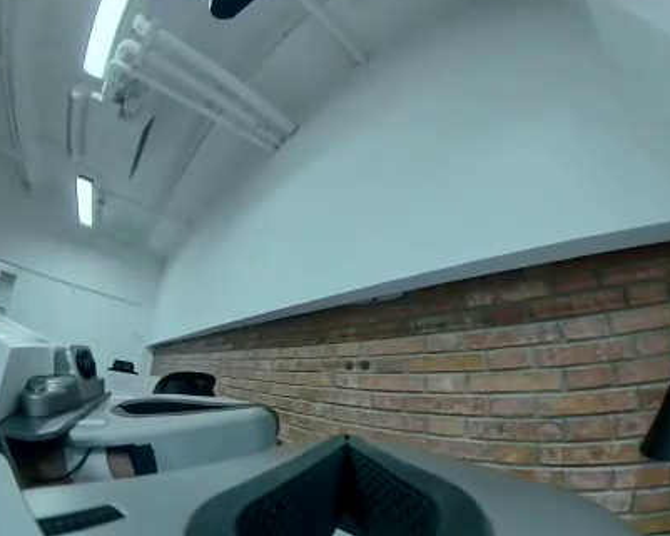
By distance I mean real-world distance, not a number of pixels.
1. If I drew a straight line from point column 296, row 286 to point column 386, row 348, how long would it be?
Just about 45.7 cm.
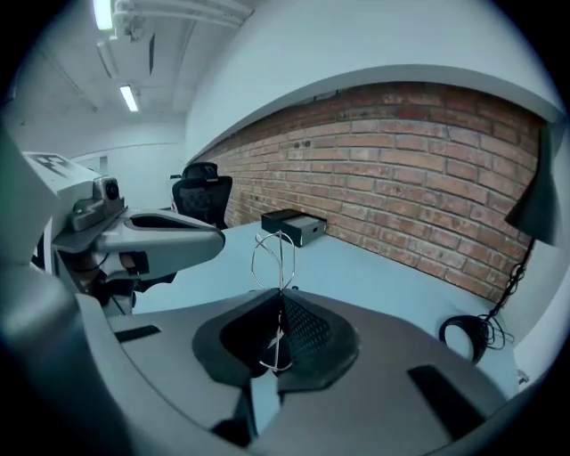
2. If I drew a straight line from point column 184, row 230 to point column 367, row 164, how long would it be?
Just about 59.4 cm.
